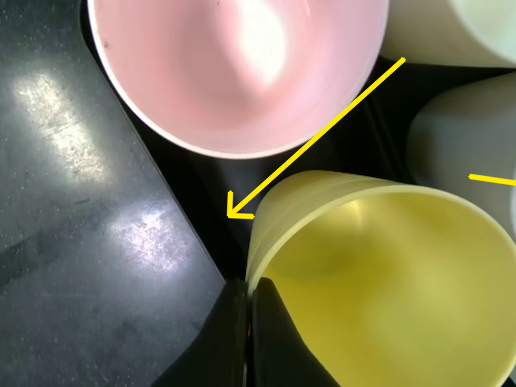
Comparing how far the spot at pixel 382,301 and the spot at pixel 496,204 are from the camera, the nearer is the spot at pixel 496,204.
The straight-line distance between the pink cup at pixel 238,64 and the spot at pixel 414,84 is nine centimetres.
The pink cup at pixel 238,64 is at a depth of sixteen centimetres.
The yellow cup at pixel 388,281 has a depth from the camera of fifteen centimetres.
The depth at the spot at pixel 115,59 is nine centimetres.
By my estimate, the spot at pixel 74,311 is nineteen centimetres from the camera.
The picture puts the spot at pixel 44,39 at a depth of sixteen centimetres.
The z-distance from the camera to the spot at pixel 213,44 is sixteen centimetres.
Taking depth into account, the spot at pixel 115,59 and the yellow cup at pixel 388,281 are thirteen centimetres apart.
